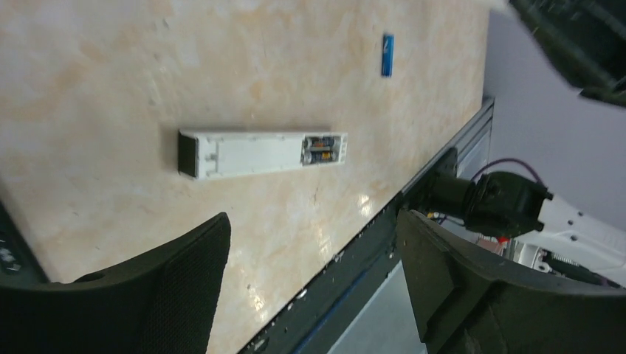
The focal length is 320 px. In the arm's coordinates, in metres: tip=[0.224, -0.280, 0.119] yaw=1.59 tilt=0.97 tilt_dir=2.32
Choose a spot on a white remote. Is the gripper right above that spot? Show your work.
White remote: pixel (251, 155)
Going straight down, the gripper lands at: (220, 181)
Gap right in the image ≈ 0.024 m
Gap up in the image ≈ 0.014 m
Image right, in the arm's axes = (cos(yaw), sin(yaw)) = (cos(1.59), sin(1.59)) = (-0.019, 1.000)
Image up, in the arm's axes = (-sin(yaw), cos(yaw)) = (-1.000, -0.019)
Move = gap right × image right + gap up × image up = 0.024 × (-0.019, 1.000) + 0.014 × (-1.000, -0.019) = (-0.014, 0.024) m
Goal = tip + move = (0.224, -0.280) + (-0.014, 0.024) = (0.210, -0.256) m
Distance to move = √((-0.014)² + 0.024²) = 0.028 m
Lined up (within 0.02 m)? 0.028 ≥ 0.02, so no
